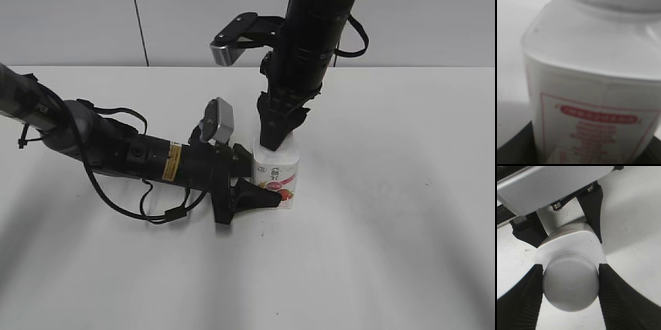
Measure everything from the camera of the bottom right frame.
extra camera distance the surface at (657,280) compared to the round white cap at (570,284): 13 cm
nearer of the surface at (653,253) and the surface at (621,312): the surface at (621,312)
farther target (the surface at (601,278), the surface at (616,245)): the surface at (616,245)
